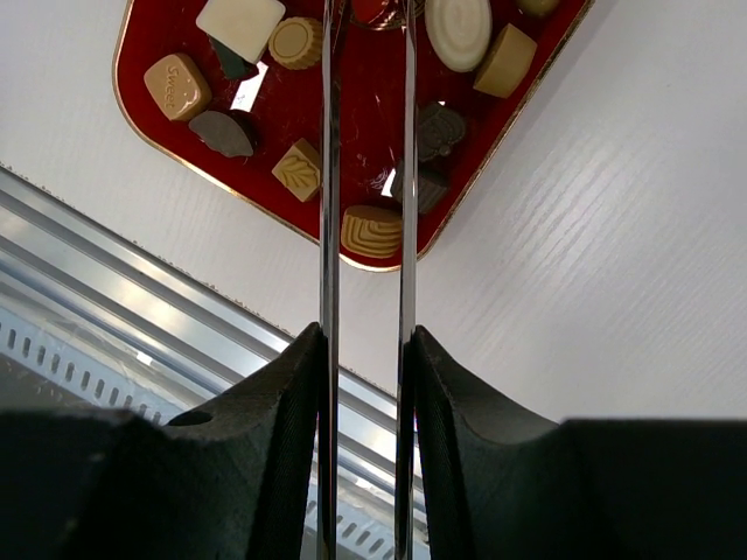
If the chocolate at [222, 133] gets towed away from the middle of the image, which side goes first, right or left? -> Left
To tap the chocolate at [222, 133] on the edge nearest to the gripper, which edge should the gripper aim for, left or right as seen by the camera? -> Right
